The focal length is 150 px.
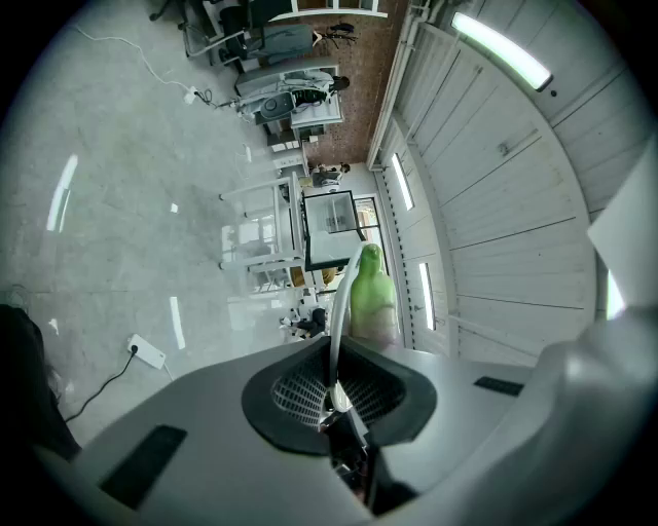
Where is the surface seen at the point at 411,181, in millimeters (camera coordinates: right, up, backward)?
(1747, 1742, -2930)

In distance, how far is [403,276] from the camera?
161.08 inches

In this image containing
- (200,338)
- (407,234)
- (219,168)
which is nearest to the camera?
(200,338)

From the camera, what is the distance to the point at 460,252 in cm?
201.9

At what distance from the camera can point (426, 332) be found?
3176 mm

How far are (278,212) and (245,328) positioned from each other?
1259 mm

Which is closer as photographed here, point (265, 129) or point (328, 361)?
point (328, 361)

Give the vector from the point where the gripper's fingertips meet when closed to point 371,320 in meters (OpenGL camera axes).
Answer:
(0.022, 0.010, 0.001)

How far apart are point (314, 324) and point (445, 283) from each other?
7.895 feet

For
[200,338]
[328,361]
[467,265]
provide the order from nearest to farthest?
[328,361] < [200,338] < [467,265]

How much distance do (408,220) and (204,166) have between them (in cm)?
387.9

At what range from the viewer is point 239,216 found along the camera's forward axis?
1682mm

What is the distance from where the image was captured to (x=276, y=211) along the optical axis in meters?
1.371

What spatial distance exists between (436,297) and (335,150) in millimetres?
4526

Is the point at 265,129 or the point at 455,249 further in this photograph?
the point at 265,129

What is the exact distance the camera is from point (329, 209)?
1.639 metres

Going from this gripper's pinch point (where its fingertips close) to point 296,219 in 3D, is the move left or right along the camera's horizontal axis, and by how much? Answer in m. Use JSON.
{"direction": "left", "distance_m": 0.300}

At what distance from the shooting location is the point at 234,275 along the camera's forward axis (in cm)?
146.5

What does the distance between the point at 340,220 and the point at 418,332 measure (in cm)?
370.2

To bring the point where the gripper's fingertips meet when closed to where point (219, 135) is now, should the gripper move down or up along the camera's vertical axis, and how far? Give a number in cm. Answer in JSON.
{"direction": "up", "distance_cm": 150.2}

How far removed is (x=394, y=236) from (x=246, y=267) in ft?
12.564

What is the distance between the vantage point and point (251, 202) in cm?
202.6

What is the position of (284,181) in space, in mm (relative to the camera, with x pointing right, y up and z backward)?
(-442, 756, -1334)

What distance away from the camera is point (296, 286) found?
2028 millimetres

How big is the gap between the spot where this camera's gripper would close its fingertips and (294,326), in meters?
2.954

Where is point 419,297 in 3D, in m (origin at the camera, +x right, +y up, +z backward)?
(2.151, -0.877, -3.414)

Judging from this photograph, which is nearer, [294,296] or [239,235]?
[239,235]
